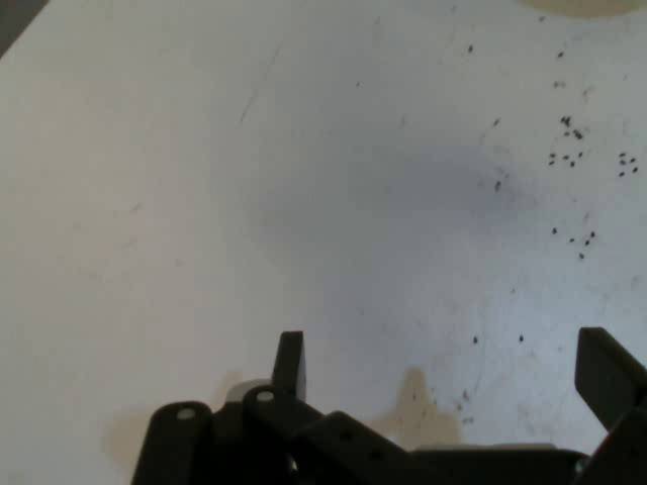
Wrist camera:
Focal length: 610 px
Query: Find the distance between the surface at (x=521, y=318) and the camera. Give it in metres. Reply in plain English.
Result: The surface at (x=521, y=318) lies at roughly 0.323 meters from the camera.
Query: Measure the straight-line distance from the surface at (x=103, y=365) to the surface at (x=498, y=340). Give it in metres. Reply in plain English.
Result: A straight line from the surface at (x=103, y=365) to the surface at (x=498, y=340) would be 0.213 meters long.
Query: Let me know the depth of the surface at (x=103, y=365). Give it in metres. Reply in plain English.
Result: From where the picture was taken, the surface at (x=103, y=365) is about 0.336 meters away.
Query: distance camera the surface at (x=58, y=75)
Give it in metres. Reply in plain English.
Result: The estimated depth of the surface at (x=58, y=75) from the camera is 0.374 meters.
Query: From where this photo was taken, how far away is the surface at (x=289, y=292)? Give it in metres. Reply in plain English.
Result: The scene depth at the surface at (x=289, y=292) is 0.336 meters.
Query: How far away does the surface at (x=385, y=21) sit from the point where this was shot? Give it in metres. Reply in plain English.
Result: The scene depth at the surface at (x=385, y=21) is 0.365 meters.
